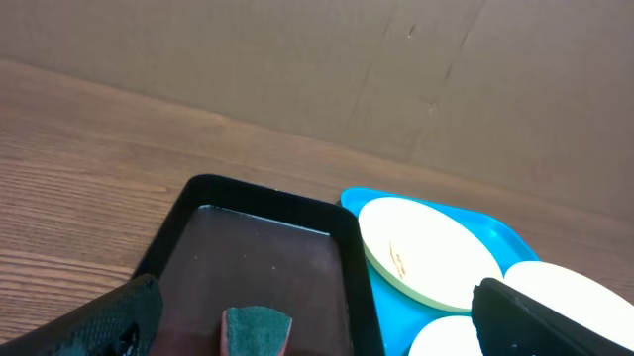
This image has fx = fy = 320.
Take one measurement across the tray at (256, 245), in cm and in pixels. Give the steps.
Physical size ≈ 19.7 cm
Edge pixels: (140, 265), (364, 265)
Size in pixels = 364 − 140 = 224 px
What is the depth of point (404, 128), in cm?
64.0
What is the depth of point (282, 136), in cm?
59.1
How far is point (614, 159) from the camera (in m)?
0.722
